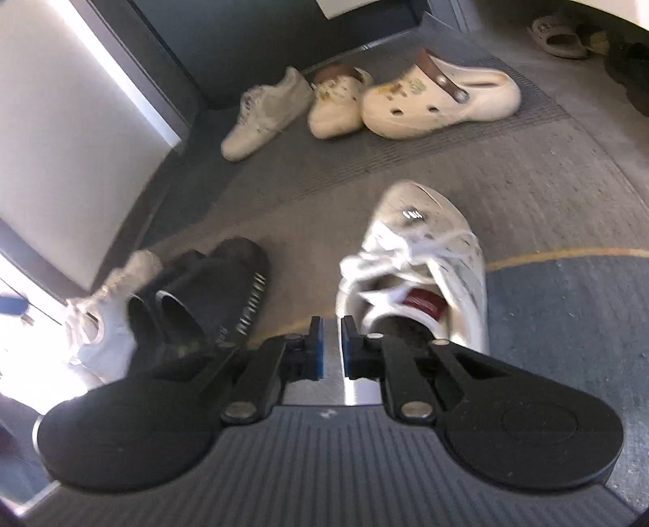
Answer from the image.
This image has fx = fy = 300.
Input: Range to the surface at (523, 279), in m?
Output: ~0.223 m
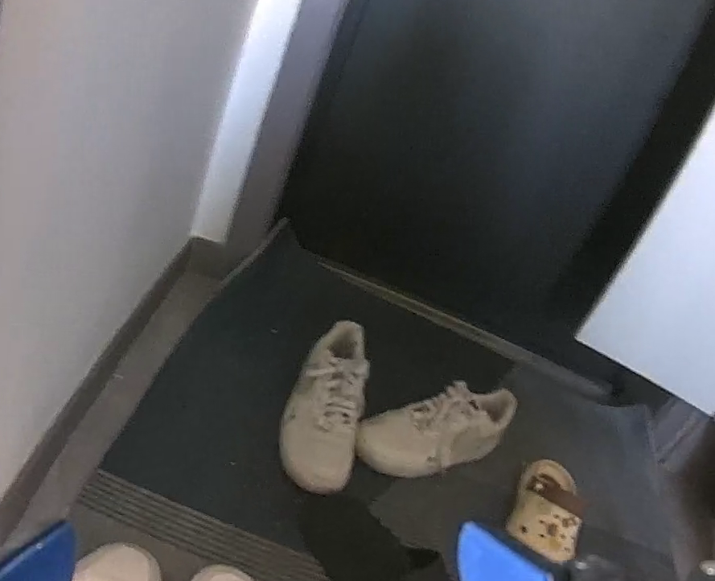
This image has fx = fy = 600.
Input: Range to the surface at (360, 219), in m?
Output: ~1.263 m
